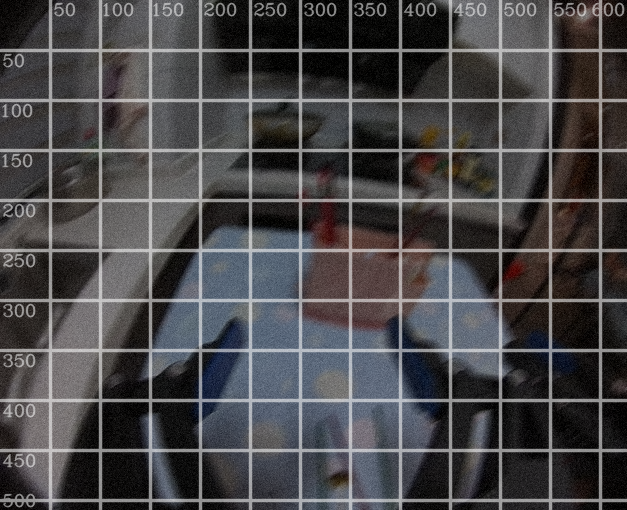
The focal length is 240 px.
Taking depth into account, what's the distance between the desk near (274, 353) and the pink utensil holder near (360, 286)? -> 15.6 cm
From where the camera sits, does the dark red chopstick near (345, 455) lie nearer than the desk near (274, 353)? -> Yep
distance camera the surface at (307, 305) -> 37.4 cm
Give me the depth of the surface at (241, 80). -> 89.6 cm
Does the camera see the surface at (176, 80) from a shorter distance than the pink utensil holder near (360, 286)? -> Nope
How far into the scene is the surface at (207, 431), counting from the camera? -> 21.1 cm
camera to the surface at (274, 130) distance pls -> 77.4 cm
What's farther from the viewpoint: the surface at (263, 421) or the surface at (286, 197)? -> The surface at (286, 197)
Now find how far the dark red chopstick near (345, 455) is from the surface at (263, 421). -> 10.8 cm
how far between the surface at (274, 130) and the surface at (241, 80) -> 45.5 cm
